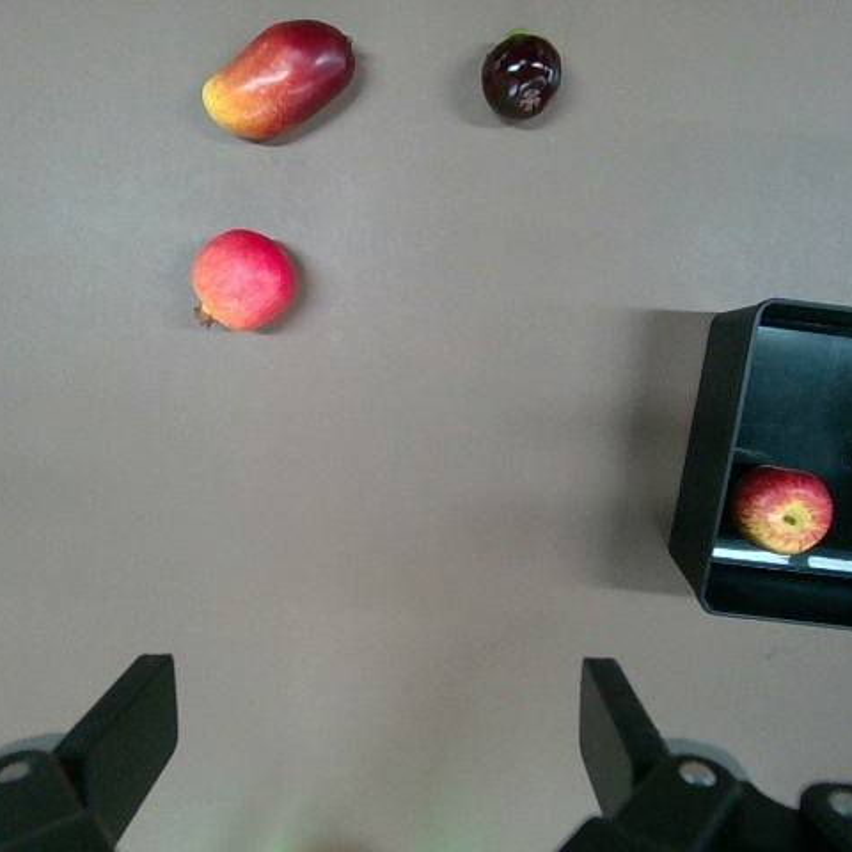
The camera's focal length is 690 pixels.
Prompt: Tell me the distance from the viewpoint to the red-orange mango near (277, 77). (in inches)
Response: 20.2 inches, roughly.

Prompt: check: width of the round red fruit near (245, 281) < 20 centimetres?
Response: yes

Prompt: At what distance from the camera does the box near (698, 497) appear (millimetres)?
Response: The depth is 566 millimetres.

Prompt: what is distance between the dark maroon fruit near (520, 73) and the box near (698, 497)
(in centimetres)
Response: Somewhere around 36.2 centimetres.

